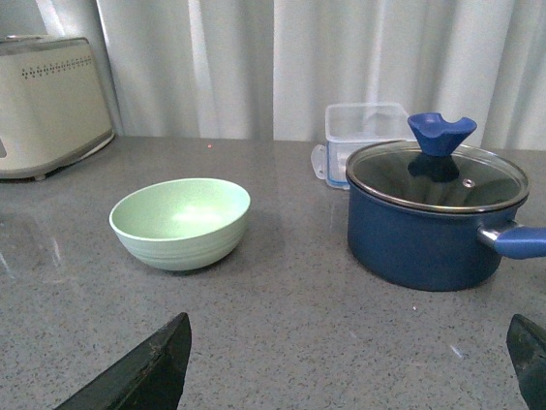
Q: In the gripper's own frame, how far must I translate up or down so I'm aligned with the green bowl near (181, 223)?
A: In the tool frame, the vertical correction needed to align with the green bowl near (181, 223) is 13.8 cm down.
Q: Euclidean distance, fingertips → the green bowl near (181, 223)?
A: The Euclidean distance from the gripper fingertips to the green bowl is 37.7 cm.
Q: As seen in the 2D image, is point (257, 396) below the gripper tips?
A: Yes.
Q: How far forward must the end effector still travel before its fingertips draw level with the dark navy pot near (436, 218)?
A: The forward distance from the fingertips along the gripper's axis to the dark navy pot is 20.6 cm.
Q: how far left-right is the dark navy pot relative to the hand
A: For the fingers to line up with the dark navy pot, the hand should shift 9.5 cm right.
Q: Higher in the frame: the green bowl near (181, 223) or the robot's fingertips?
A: In the frame, the green bowl near (181, 223) appears higher than the robot's fingertips.
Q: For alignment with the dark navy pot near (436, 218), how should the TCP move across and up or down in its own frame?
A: The alignment correction needed for the dark navy pot near (436, 218) in the gripper's frame is 9.5 cm right and 7.6 cm down.
